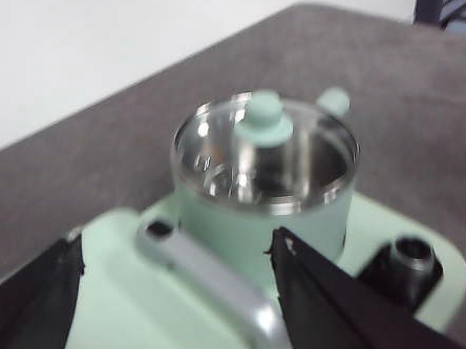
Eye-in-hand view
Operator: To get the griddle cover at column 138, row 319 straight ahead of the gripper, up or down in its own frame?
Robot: down
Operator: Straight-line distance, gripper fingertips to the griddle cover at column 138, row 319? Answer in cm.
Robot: 25.0 cm
